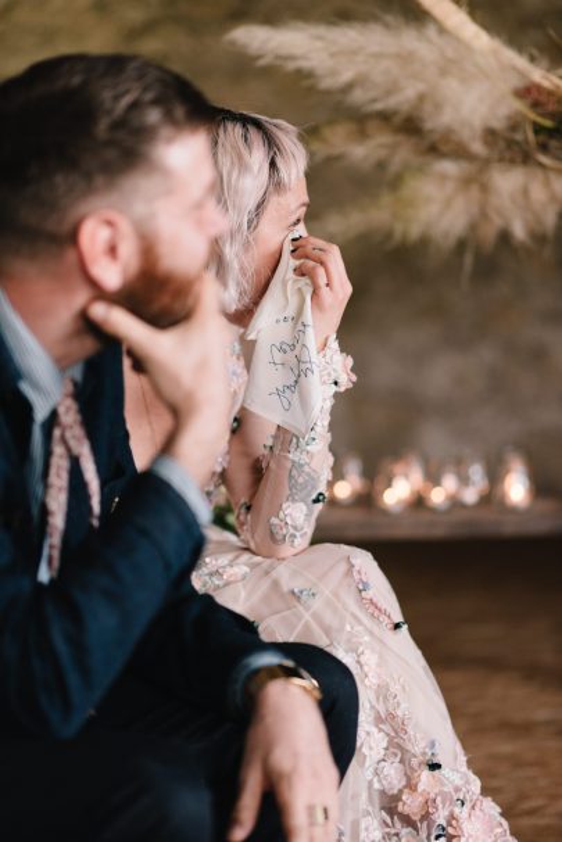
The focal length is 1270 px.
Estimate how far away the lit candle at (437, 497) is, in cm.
693.8
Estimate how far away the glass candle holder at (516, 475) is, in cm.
699.2
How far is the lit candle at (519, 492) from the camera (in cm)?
691.0
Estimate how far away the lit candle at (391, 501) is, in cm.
693.2
